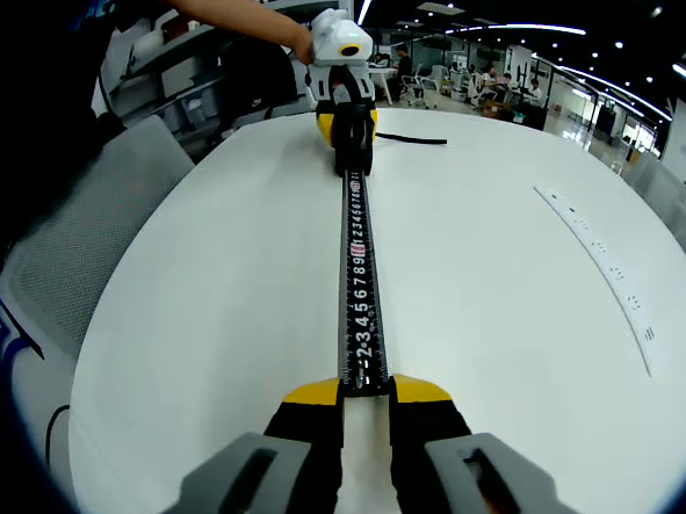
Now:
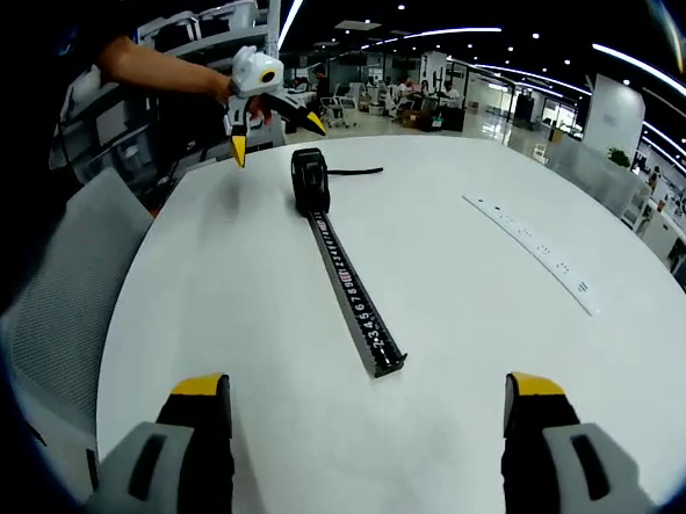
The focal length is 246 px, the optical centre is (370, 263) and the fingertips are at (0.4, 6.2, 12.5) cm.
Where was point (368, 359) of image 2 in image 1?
[342, 369]
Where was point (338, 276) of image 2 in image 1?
[348, 248]
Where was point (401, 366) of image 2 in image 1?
[384, 391]
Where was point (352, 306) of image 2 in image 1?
[350, 291]
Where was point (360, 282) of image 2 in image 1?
[373, 261]
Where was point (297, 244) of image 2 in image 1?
[326, 206]
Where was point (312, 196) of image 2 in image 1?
[350, 152]
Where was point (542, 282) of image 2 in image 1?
[607, 311]
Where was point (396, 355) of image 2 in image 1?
[381, 376]
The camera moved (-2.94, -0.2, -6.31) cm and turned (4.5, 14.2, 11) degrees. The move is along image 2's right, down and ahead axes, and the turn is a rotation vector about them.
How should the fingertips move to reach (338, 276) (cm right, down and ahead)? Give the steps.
In image 1: (348, 248)
Lens distortion: small
Corrected for the turn = (348, 248) rotated by (-4.5, -14.2, -11) degrees = (283, 278)
Disparity in x = 283 - 338 = -55 px
Pixels from centre = 283 - 370 = -87 px
Depth = (focal length * move right - pixels from centre * move ahead) / disparity = (246 * (-2.94) - (-87) * (-6.31)) / (-55) = (-723.24 - 548.97) / (-55) = -1272.21 / (-55) = 23.1 cm
Right of the camera = (x - centre x) * depth / focal length = (338 - 370) * 23.1 / 246 = -3.0 cm
Down from the camera = (y - centre y) * depth / focal length = (276 - 263) * 23.1 / 246 = 1.2 cm
Offset = (right, down, depth) - fingertips = (-3.0, 1.2, 23.1) - (0.4, 6.2, 12.5) = (-3.4, -5.0, 10.6) cm
Would the fingertips close on that exact spot? no
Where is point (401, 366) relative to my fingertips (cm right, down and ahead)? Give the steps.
In image 1: (384, 391)
Lens distortion: small
Corrected for the turn = (384, 391) rotated by (-4.5, -14.2, -11) degrees = (350, 418)
Disparity in y = 418 - 366 = 52 px
Pixels from centre = 418 - 263 = 155 px
Depth = (focal length * move down - pixels from centre * move ahead) / disparity = (246 * (-0.2) - 155 * (-6.31)) / 52 = (-49.2 - (-978.05)) / 52 = 928.85 / 52 = 17.9 cm
Right of the camera: about 2.4 cm
Down from the camera: about 8.0 cm
Offset = (right, down, depth) - fingertips = (2.4, 8.0, 17.9) - (0.4, 6.2, 12.5) = (2.0, 1.8, 5.4) cm
Would the fingertips close on that exact spot? no
